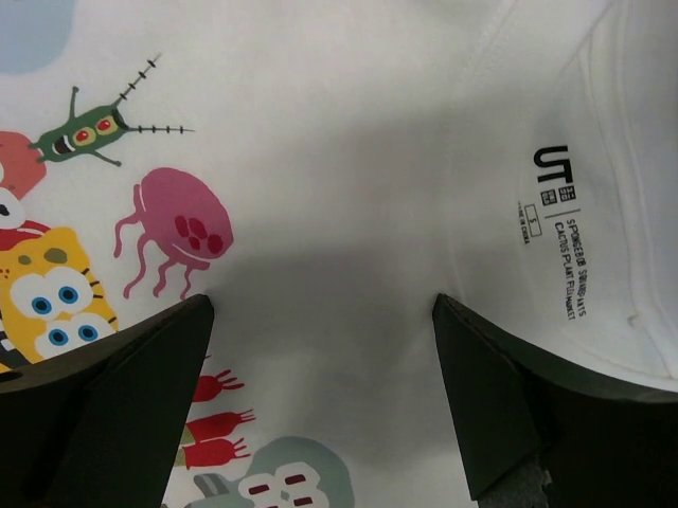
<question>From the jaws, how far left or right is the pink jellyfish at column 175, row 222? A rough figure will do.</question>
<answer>About 5 cm left.</answer>
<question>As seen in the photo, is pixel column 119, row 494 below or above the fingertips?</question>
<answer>In the photo, pixel column 119, row 494 is below the fingertips.</answer>
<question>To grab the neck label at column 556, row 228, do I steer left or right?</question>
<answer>Right, judging by the image.</answer>
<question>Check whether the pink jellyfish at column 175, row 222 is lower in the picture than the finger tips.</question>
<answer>No.</answer>
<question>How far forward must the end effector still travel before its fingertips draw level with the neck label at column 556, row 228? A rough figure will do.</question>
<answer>Approx. 2 cm.</answer>
